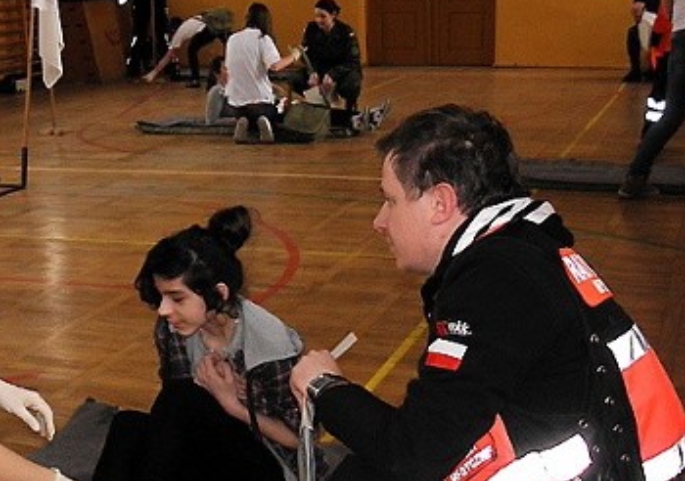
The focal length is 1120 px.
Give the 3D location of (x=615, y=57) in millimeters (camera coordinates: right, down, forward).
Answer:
(3255, -2182, 13754)

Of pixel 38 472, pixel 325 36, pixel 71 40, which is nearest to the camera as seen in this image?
pixel 38 472

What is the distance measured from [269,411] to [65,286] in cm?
265

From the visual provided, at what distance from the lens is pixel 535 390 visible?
1.74 metres

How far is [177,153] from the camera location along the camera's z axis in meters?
8.56

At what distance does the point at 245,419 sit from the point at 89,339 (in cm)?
183

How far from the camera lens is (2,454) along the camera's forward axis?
2.14 meters

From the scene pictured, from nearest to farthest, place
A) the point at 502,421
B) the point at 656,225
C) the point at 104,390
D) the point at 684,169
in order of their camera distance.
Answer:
1. the point at 502,421
2. the point at 104,390
3. the point at 656,225
4. the point at 684,169

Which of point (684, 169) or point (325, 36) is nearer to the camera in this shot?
point (684, 169)

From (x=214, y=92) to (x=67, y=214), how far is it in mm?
3323

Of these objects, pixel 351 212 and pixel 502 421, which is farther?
pixel 351 212

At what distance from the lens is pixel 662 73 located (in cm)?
675

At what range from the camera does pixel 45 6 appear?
24.9ft

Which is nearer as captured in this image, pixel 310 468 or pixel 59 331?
pixel 310 468

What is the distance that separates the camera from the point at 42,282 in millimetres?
5091

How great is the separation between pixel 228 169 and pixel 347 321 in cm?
358

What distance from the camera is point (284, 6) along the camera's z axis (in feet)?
49.6

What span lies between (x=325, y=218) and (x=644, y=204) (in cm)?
176

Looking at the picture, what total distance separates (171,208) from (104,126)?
3854 millimetres

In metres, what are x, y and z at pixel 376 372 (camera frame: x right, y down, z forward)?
(0.12, 0.45, 3.84)

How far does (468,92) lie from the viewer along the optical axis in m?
11.7

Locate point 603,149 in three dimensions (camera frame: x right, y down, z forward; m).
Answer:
(1.86, -0.65, 8.16)

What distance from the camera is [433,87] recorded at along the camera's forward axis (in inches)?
485
